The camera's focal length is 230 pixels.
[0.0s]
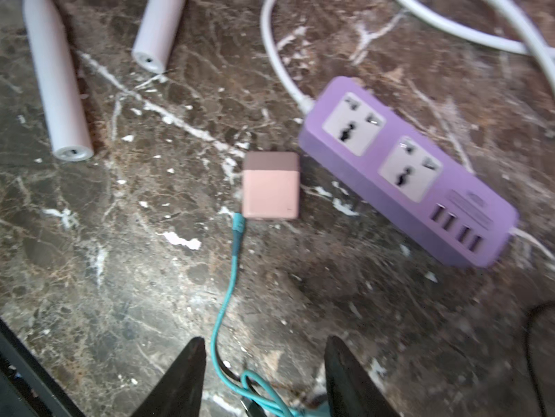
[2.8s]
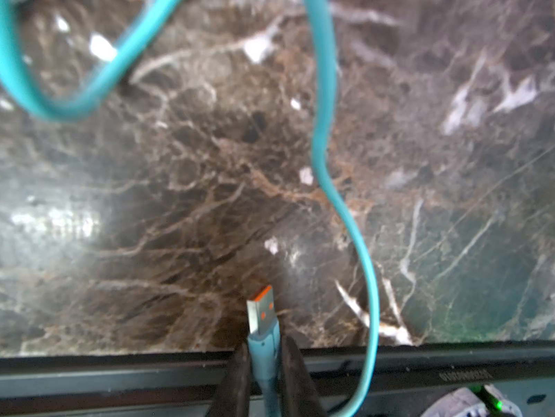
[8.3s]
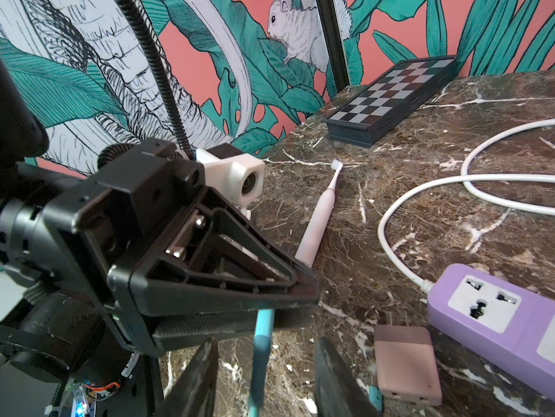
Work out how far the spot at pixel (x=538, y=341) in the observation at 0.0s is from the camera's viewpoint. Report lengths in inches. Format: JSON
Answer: {"answer_in": 7.6}
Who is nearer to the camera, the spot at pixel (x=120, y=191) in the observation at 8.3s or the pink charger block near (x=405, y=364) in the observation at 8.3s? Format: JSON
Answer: {"answer": "spot at pixel (x=120, y=191) in the observation at 8.3s"}
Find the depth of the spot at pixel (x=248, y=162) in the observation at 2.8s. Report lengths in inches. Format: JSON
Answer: {"answer_in": 3.0}
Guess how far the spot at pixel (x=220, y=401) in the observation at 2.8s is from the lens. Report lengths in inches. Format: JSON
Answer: {"answer_in": 2.4}
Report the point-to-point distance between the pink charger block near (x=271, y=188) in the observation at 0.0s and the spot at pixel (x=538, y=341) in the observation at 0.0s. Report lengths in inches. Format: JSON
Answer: {"answer_in": 9.4}
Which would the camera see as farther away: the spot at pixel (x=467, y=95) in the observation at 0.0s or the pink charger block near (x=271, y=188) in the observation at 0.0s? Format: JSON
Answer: {"answer": "spot at pixel (x=467, y=95) in the observation at 0.0s"}
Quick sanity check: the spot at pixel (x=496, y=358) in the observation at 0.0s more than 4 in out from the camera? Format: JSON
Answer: {"answer": true}
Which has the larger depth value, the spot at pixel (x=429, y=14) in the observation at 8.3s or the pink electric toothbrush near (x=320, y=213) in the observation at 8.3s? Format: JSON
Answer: {"answer": "spot at pixel (x=429, y=14) in the observation at 8.3s"}
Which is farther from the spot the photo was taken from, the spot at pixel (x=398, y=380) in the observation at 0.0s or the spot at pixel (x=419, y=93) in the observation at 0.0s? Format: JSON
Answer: {"answer": "spot at pixel (x=419, y=93) in the observation at 0.0s"}
